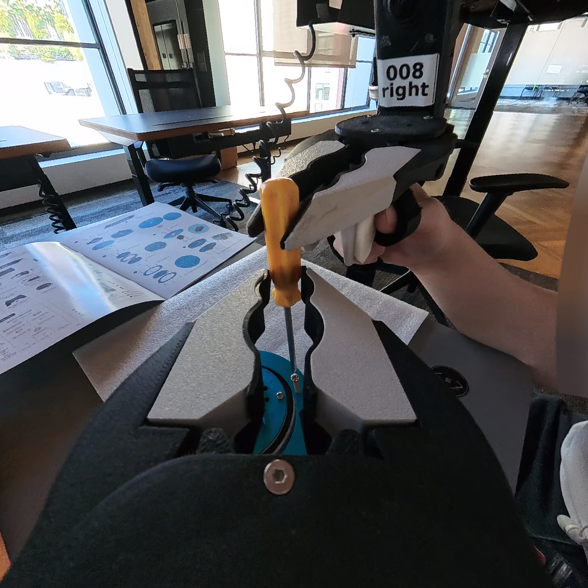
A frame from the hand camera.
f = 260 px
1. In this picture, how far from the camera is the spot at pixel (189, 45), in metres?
It's roughly 3.003 m from the lens.
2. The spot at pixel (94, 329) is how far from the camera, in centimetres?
It's about 30.3 cm away.
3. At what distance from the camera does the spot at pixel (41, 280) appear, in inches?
The depth is 13.0 in.
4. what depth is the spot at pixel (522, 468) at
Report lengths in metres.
Its depth is about 0.302 m.
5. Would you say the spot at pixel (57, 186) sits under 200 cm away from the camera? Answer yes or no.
no
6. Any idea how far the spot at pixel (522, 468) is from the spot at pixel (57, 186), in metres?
Roughly 3.523 m.
